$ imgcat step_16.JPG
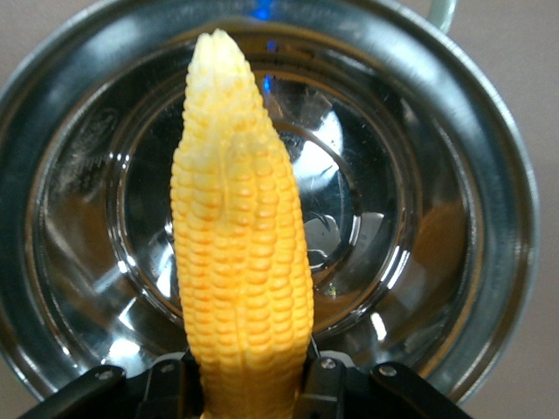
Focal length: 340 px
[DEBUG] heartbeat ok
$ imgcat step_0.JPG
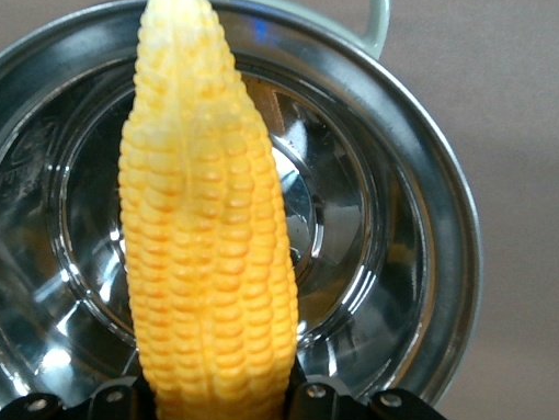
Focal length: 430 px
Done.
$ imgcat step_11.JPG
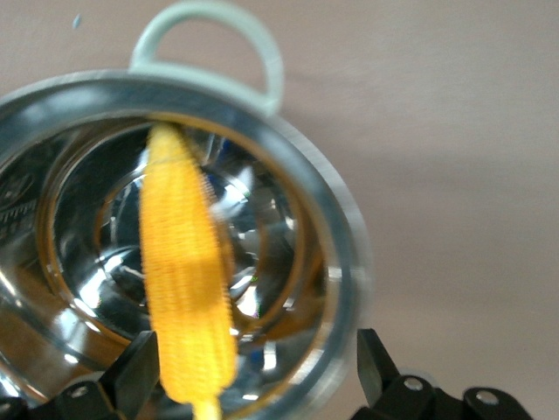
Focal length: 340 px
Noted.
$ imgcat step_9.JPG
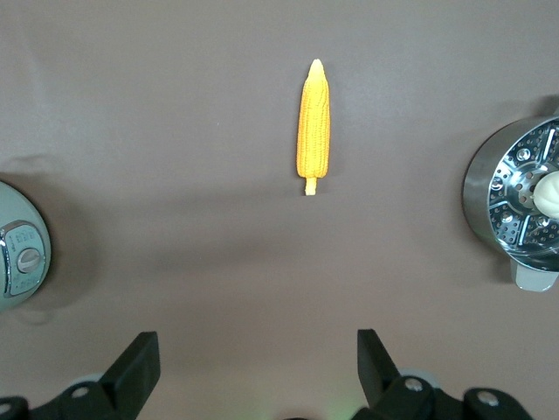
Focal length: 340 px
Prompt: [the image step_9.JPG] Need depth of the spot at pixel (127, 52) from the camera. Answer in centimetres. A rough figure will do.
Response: Roughly 55 cm

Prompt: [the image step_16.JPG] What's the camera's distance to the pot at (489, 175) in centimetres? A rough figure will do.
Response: Roughly 14 cm

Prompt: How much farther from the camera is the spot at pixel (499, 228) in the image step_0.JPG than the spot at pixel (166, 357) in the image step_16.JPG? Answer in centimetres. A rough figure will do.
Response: 20 cm

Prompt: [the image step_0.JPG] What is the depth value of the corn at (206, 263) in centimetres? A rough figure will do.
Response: Roughly 11 cm

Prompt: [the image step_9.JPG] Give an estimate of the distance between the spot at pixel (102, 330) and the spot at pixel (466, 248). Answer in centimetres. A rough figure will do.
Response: Roughly 70 cm

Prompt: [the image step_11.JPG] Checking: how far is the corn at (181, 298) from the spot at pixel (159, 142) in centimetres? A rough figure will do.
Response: Roughly 10 cm

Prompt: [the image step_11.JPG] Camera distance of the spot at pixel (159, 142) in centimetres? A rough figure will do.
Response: Roughly 21 cm

